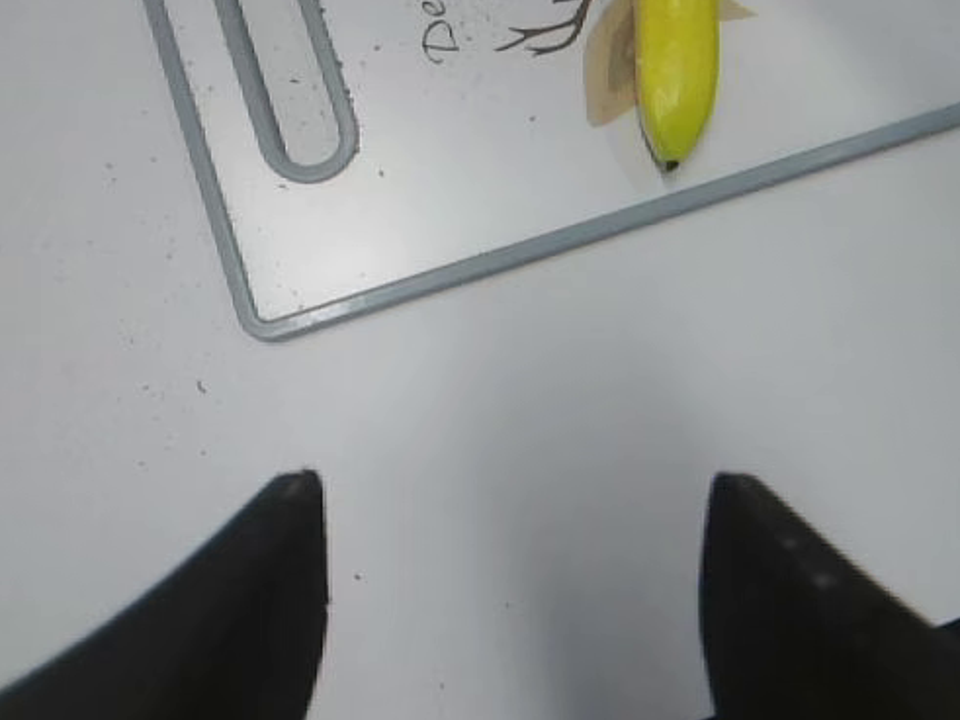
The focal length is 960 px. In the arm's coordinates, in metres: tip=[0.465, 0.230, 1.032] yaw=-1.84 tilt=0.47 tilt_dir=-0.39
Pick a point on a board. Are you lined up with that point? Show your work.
Board: pixel (219, 220)
Where the gripper would land: (464, 443)
Error right in the image ~ -0.098 m
Error up in the image ~ 0.087 m
Image right, in the arm's axes = (cos(yaw), sin(yaw)) = (cos(-1.84), sin(-1.84)) = (-0.266, -0.964)
Image up, in the arm's axes = (-sin(yaw), cos(yaw)) = (0.964, -0.266)
Move = error right * image right + error up * image up = -0.098 * (-0.266, -0.964) + 0.087 * (0.964, -0.266) = (0.110, 0.071) m
New position = tip + move = (0.465, 0.230) + (0.110, 0.071) = (0.575, 0.301) m
Distance to move = sqrt(0.110**2 + 0.071**2) = 0.131 m
Lined up (within 0.02 m)? 0.131 >= 0.02, so no
